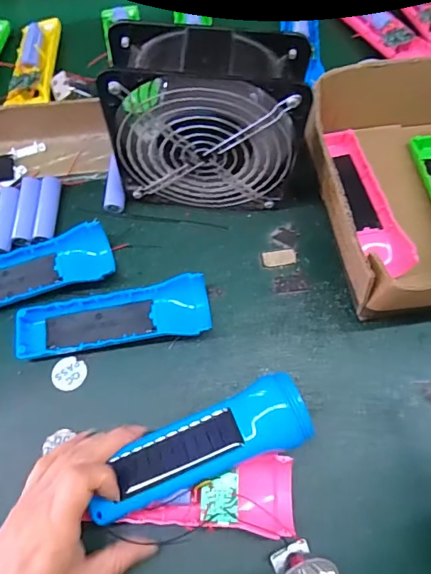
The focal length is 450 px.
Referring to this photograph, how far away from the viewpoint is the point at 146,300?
1.252 feet

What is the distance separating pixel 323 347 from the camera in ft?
1.243

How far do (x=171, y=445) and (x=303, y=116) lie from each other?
0.816 ft

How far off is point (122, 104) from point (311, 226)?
0.670 ft

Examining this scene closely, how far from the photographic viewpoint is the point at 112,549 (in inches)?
11.54

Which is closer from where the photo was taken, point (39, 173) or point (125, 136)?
point (125, 136)

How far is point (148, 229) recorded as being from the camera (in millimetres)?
424

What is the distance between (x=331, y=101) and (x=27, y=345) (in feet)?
1.126

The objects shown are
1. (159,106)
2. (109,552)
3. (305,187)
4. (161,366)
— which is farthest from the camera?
(305,187)

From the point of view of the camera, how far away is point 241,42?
0.317 m

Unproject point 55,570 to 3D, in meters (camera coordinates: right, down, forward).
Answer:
(-0.093, 0.164, 0.261)

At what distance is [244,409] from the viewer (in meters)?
0.304

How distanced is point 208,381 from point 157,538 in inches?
4.58

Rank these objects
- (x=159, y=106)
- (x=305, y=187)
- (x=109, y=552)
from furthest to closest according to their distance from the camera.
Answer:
(x=305, y=187) > (x=159, y=106) > (x=109, y=552)

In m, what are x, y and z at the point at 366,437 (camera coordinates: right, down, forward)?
(0.117, 0.117, 0.350)

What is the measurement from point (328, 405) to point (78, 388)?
0.202 metres

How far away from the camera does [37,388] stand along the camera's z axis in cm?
36.4

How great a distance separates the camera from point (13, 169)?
1.425ft

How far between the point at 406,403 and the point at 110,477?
234 millimetres

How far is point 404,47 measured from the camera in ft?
1.654

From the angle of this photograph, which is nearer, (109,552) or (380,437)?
(109,552)

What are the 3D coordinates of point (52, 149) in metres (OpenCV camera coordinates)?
(-0.163, -0.138, 0.450)

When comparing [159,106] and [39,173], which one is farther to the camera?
[39,173]
